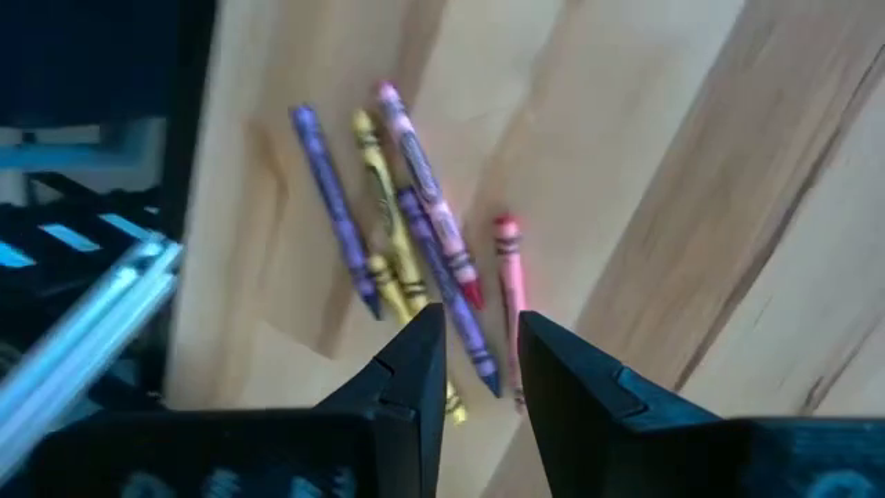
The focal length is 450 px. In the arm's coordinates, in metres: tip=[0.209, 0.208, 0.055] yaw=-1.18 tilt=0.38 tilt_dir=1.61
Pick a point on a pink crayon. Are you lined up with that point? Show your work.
Pink crayon: at (508, 234)
Where the gripper would land: (541, 263)
Offset right in the picture ≈ -0.012 m
Offset up in the picture ≈ 0.010 m
Picture right, in the arm's axes = (cos(yaw), sin(yaw)) = (cos(-1.18), sin(-1.18)) = (0.381, -0.925)
Picture up, in the arm's axes = (-sin(yaw), cos(yaw)) = (0.925, 0.381)
Move = offset right × picture right + offset up × picture up = -0.012 × (0.381, -0.925) + 0.010 × (0.925, 0.381) = (0.005, 0.015) m
New position = tip + move = (0.209, 0.208) + (0.005, 0.015) = (0.214, 0.223) m
Length of the move = √(0.005² + 0.015²) = 0.016 m
Lined up (within 0.02 m)? 0.016 < 0.02, so yes
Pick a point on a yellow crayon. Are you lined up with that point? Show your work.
Yellow crayon: at (389, 288)
Where the gripper would land: (541, 263)
Offset right in the picture ≈ -0.059 m
Offset up in the picture ≈ -0.014 m
Picture right, in the arm's axes = (cos(yaw), sin(yaw)) = (cos(-1.18), sin(-1.18)) = (0.381, -0.925)
Picture up, in the arm's axes = (-sin(yaw), cos(yaw)) = (0.925, 0.381)
Move = offset right × picture right + offset up × picture up = -0.059 × (0.381, -0.925) + (-0.014) × (0.925, 0.381) = (-0.035, 0.049) m
New position = tip + move = (0.209, 0.208) + (-0.035, 0.049) = (0.174, 0.257) m
Length of the move = √((-0.035)² + 0.049²) = 0.060 m
Lined up (within 0.02 m)? 0.060 ≥ 0.02, so no
